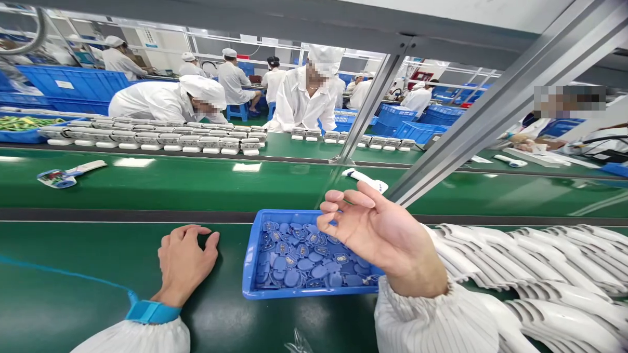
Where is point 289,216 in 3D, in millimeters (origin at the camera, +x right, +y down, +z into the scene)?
(-59, 128, 385)

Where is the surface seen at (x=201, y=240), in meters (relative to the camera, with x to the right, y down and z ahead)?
(-0.234, 0.179, 0.317)

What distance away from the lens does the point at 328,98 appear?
1.09 metres

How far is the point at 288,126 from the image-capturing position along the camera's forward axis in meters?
1.13

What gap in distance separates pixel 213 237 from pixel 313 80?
1.13 meters

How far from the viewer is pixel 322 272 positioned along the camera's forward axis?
1.010ft

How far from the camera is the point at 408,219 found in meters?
0.18

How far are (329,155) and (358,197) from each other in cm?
79.7

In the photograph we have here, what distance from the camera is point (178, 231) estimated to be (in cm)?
29.6

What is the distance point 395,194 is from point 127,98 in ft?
5.04

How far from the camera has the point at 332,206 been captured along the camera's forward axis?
0.20m

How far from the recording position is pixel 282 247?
328 millimetres

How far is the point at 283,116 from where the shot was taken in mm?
1068

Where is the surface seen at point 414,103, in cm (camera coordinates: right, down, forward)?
(195.8, -191.4, 340.4)

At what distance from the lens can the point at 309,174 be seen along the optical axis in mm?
1716
